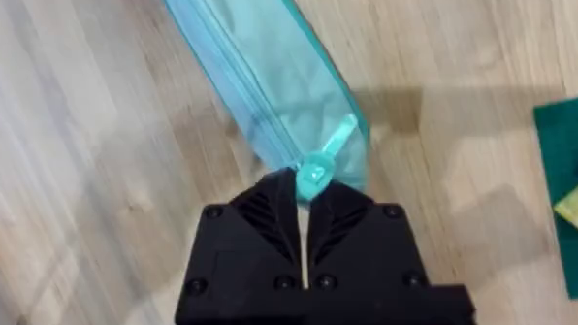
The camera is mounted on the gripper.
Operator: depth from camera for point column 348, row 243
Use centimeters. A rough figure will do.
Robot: Roughly 15 centimeters
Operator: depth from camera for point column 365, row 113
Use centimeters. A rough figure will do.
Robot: Roughly 28 centimeters
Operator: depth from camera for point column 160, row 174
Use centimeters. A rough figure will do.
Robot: Roughly 33 centimeters
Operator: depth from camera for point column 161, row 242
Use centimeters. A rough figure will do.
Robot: Roughly 35 centimeters
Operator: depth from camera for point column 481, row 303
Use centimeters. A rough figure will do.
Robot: Roughly 30 centimeters
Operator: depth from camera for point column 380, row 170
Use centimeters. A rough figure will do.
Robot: Roughly 29 centimeters
